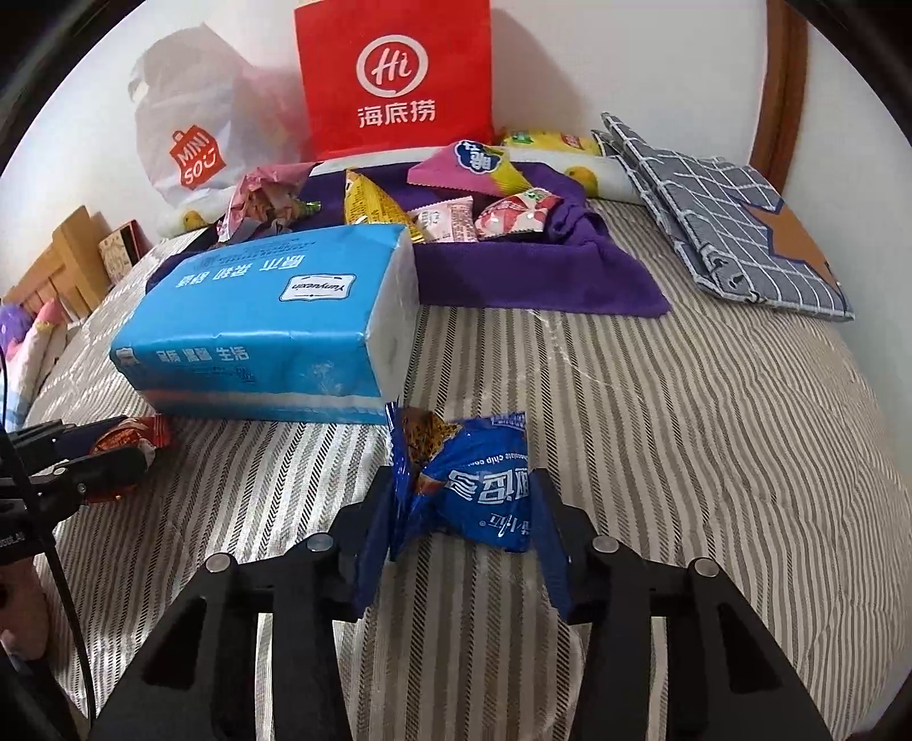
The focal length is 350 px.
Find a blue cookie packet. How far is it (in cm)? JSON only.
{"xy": [460, 477], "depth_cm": 11.2}
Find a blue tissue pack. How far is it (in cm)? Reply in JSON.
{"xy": [299, 325], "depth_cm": 10.6}
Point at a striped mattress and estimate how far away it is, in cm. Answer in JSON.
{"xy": [713, 428], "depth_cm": 14.1}
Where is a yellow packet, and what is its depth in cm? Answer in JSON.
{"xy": [369, 204], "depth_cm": 19.5}
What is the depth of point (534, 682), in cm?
8.1
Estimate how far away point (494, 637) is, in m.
0.09
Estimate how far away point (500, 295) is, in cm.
19.2
